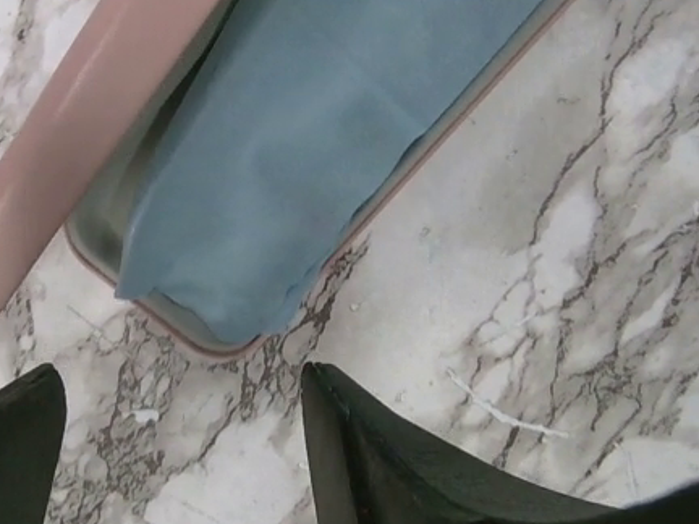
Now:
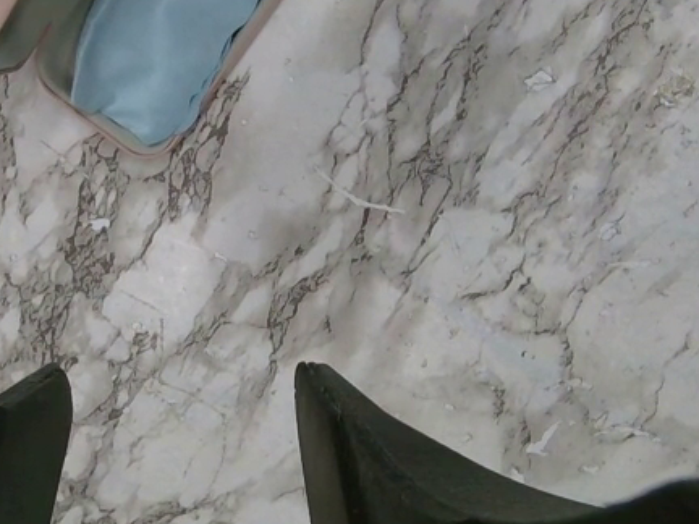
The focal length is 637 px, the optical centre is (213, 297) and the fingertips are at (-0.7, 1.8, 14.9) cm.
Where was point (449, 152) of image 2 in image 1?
[643, 368]
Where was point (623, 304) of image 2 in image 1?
out of view
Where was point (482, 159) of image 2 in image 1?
[691, 379]
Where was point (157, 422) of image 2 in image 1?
out of view
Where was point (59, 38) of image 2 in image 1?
[96, 185]
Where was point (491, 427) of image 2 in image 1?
out of view
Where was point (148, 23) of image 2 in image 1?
[228, 174]
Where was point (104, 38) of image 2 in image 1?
[167, 198]
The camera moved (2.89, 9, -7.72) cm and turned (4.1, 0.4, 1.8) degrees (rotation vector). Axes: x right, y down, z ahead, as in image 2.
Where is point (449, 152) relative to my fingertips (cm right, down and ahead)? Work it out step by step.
Match in image 1: (643, 368)
Lens distortion: small
With the camera's turn undone = (643, 368) rotated by (-4.1, -0.4, -1.8) degrees = (643, 401)
Parallax in y = 401 - 152 = 249 px
Pixels from centre = 401 - 297 = 104 px
Depth = (focal length × move down - pixels from centre × move ahead) / parallax = (637 × 9 - 104 × (-7.72)) / 249 = (5733 - (-802.88)) / 249 = 6535.88 / 249 = 26.2 cm
Right of the camera = (x - centre x) × depth / focal length = (449 - 213) × 26.2 / 637 = 9.7 cm
Down from the camera = (y - centre y) × depth / focal length = (152 - 297) × 26.2 / 637 = -6.0 cm
From the fingertips = (right, down, depth) - fingertips = (9.7, -6.0, 26.2) - (-0.7, 1.8, 14.9) = (10.4, -7.8, 11.3) cm
If I closed now, would that point be between the fingertips? no
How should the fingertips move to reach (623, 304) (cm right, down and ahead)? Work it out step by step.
Match in image 1: out of view, so can't triangulate
Estimated depth ≈ 26.7 cm
Right of the camera ≈ 17.5 cm
Down from the camera ≈ 0.3 cm
From the fingertips = (right, down, depth) - fingertips = (17.5, 0.3, 26.7) - (-0.7, 1.8, 14.9) = (18.2, -1.5, 11.8) cm
If I closed now, would that point be between the fingertips? no
